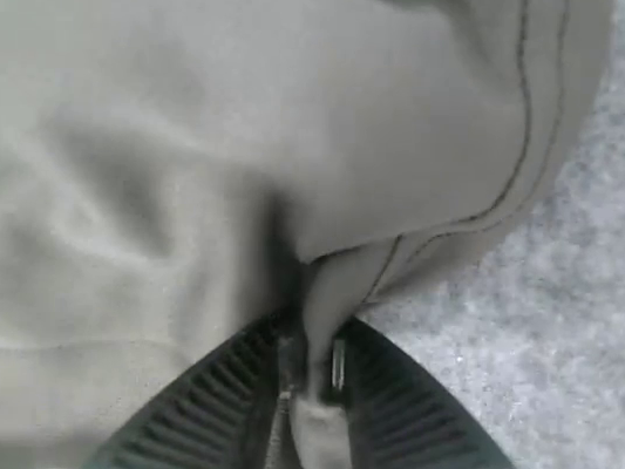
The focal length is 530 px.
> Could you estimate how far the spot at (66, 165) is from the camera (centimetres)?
I'd estimate 10.9 centimetres.
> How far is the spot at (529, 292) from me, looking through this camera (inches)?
The camera is 4.6 inches from the spot at (529, 292).
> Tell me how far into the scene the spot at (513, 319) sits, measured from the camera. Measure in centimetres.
Maybe 12.0 centimetres.
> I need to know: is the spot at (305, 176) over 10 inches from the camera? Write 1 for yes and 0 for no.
0
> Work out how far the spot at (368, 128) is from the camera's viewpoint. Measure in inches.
I'd say 3.9 inches.
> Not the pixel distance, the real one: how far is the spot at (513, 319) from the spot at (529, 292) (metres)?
Around 0.008 metres.
